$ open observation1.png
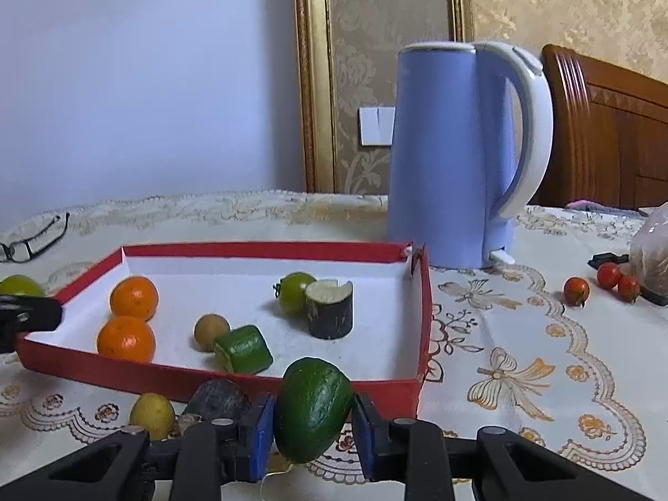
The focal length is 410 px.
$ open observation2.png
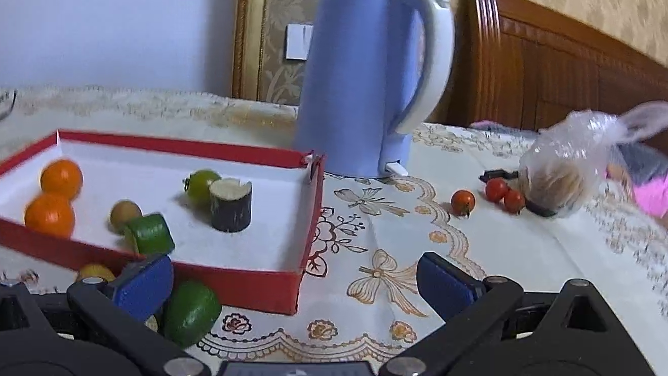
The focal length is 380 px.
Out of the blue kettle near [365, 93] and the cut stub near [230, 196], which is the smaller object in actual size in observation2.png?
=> The cut stub.
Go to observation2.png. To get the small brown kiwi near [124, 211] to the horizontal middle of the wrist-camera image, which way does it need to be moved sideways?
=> Right.
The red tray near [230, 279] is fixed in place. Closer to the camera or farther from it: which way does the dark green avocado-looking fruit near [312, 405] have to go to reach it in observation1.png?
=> Farther.
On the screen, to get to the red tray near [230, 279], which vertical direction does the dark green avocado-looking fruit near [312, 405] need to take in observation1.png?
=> Up.
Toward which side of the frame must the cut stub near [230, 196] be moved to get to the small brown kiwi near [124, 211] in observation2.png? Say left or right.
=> Left.
